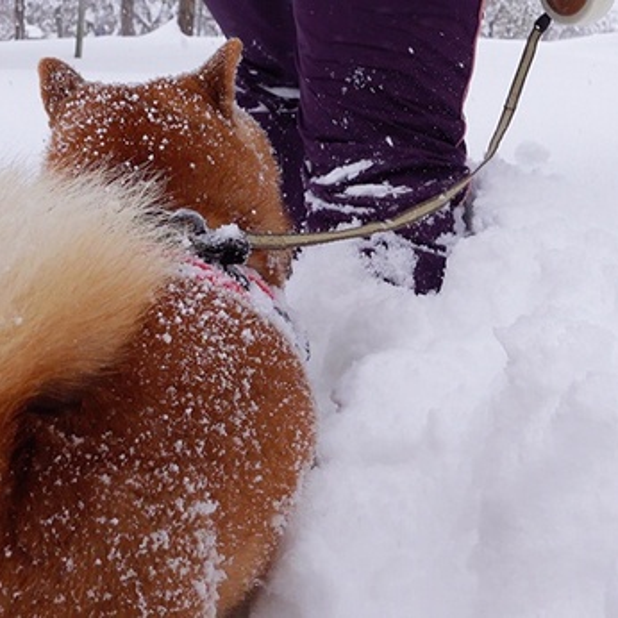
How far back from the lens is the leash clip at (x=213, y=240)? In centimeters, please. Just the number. 103.2
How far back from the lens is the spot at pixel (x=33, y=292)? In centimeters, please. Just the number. 79.0
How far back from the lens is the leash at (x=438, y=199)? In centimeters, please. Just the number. 132.6
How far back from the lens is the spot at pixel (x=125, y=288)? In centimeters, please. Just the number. 84.4
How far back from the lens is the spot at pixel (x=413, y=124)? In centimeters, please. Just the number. 133.2
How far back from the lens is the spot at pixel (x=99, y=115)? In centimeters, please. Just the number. 109.4
